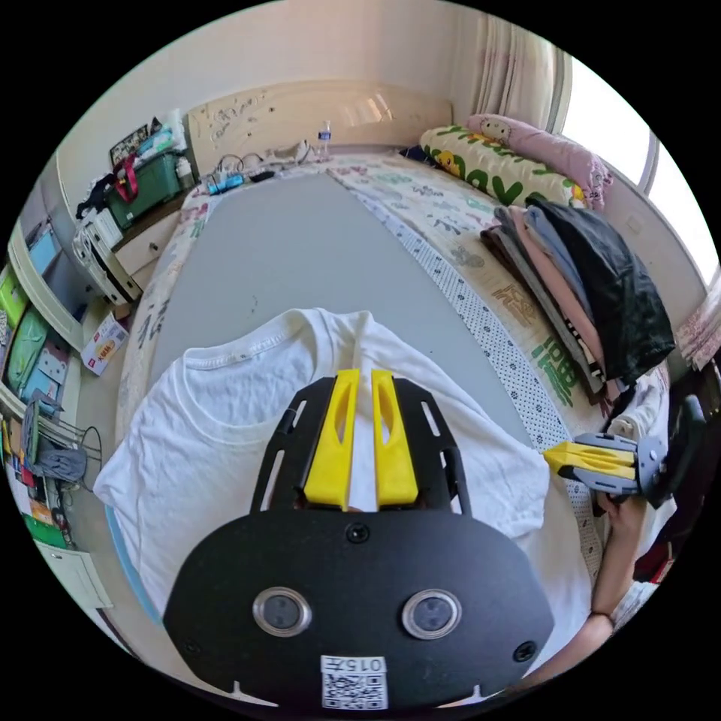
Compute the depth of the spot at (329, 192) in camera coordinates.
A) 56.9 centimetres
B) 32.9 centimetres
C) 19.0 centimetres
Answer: A
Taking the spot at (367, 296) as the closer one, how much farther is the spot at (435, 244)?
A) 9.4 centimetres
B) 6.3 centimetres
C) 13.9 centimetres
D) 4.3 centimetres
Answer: A
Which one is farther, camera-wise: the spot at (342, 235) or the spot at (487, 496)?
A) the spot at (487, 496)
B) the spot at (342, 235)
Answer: B
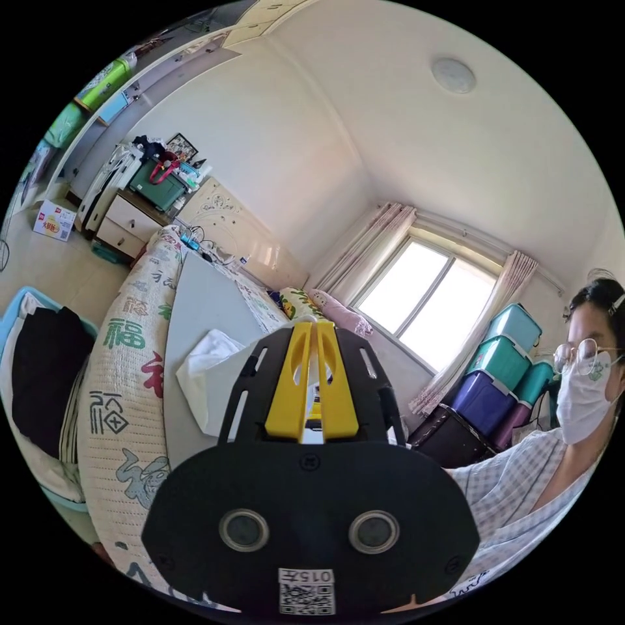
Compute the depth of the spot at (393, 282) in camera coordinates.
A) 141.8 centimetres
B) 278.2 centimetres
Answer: B
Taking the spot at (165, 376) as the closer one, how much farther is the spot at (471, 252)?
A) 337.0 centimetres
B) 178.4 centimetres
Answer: B
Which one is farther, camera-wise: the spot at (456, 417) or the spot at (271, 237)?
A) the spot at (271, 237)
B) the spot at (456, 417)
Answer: A
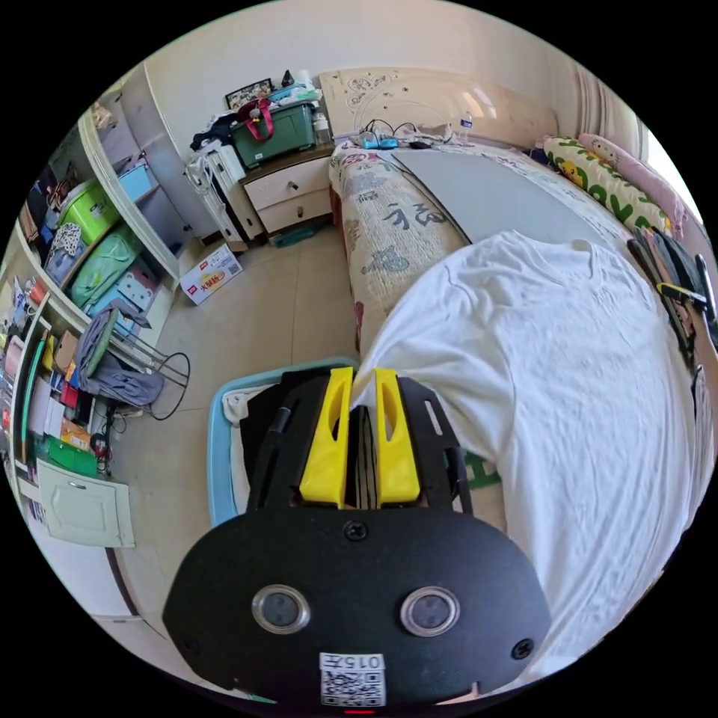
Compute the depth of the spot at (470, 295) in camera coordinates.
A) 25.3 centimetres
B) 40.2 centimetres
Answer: A
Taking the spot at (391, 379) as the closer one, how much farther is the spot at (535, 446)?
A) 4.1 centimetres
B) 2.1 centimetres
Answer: A
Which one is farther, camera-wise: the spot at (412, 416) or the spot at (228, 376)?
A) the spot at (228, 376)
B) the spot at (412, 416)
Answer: A
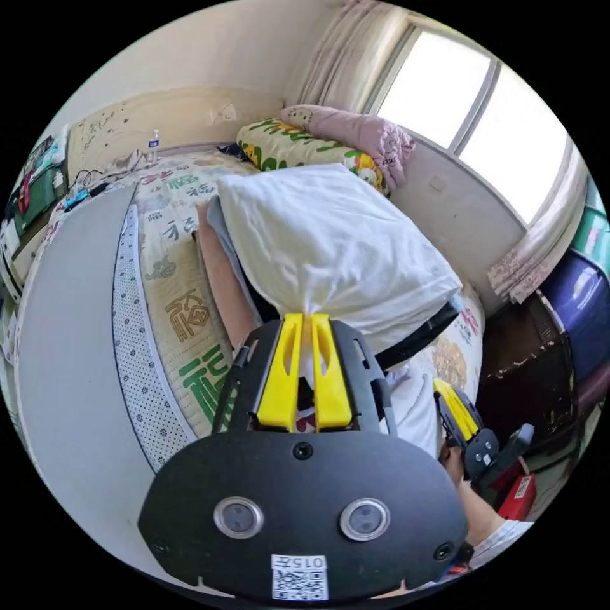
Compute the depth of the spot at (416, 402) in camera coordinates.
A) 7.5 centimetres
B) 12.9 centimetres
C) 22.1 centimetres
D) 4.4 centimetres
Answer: C
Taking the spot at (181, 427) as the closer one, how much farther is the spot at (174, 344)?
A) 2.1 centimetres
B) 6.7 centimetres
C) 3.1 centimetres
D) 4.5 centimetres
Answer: B
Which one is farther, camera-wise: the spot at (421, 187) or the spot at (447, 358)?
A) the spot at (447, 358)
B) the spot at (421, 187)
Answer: B
